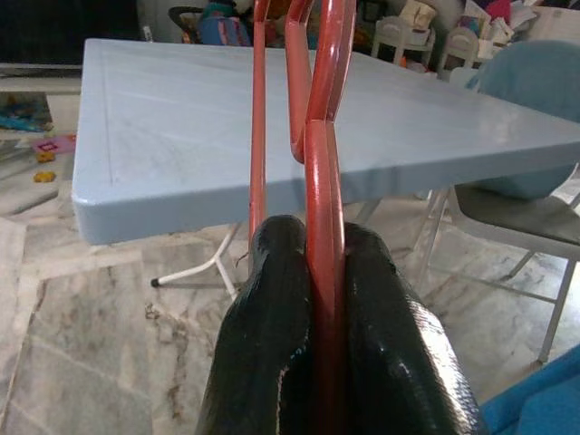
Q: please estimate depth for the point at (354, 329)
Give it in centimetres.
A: Its depth is about 6.2 cm.
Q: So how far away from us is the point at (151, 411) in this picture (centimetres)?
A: Depth: 83.1 cm.
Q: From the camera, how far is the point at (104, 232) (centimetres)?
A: Around 27.1 cm.
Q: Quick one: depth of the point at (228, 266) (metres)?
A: I'd estimate 1.248 m.
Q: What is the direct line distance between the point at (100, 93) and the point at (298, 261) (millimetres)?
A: Close to 519 mm.
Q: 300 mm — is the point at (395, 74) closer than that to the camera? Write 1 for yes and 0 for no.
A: 0
